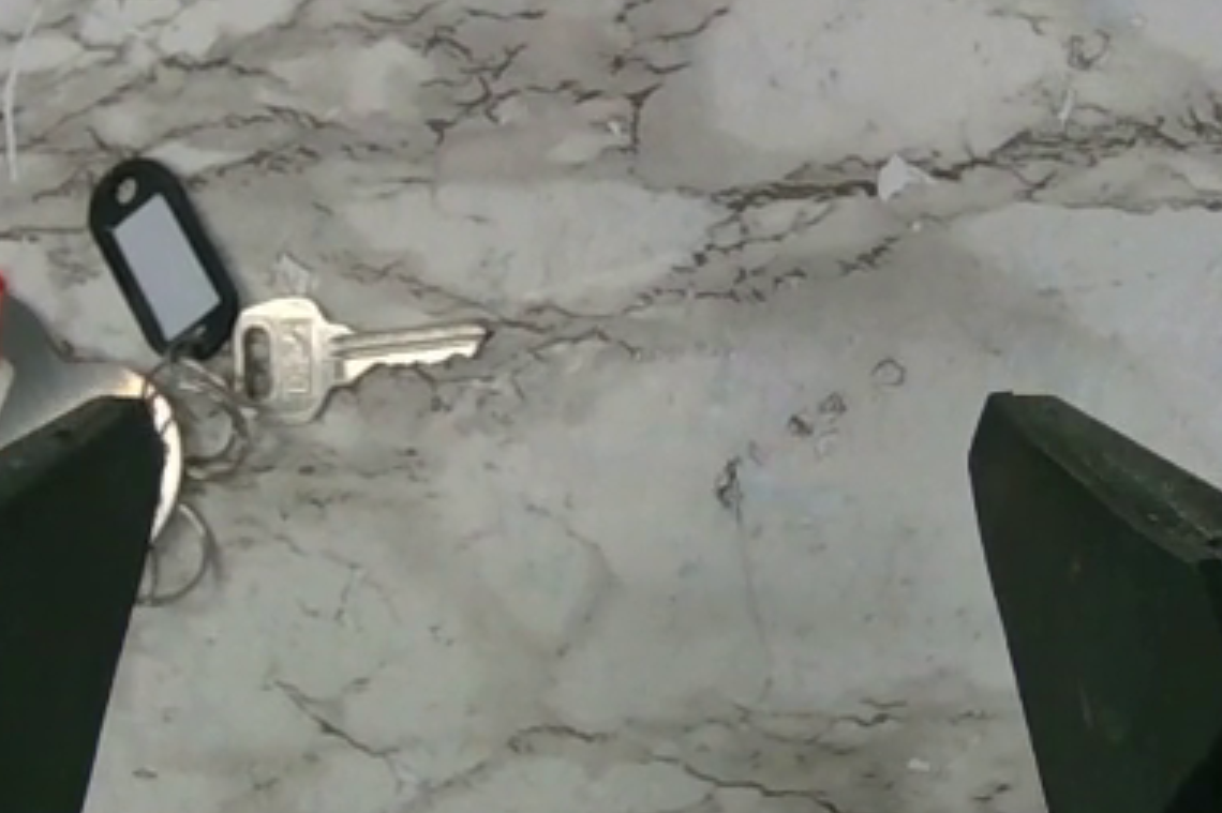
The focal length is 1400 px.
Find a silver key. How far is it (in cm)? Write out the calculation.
Position in the image: (303, 355)
Opposite edges: (233, 361), (445, 361)
Size in pixels = 445 − 233 = 212 px
True size ≈ 4.5 cm
Depth = focal length × true size ÷ size in pixels = 1400 × 4.5 ÷ 212 = 29.7 cm
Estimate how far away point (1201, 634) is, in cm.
9.5
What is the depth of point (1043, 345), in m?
0.253
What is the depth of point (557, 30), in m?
0.285
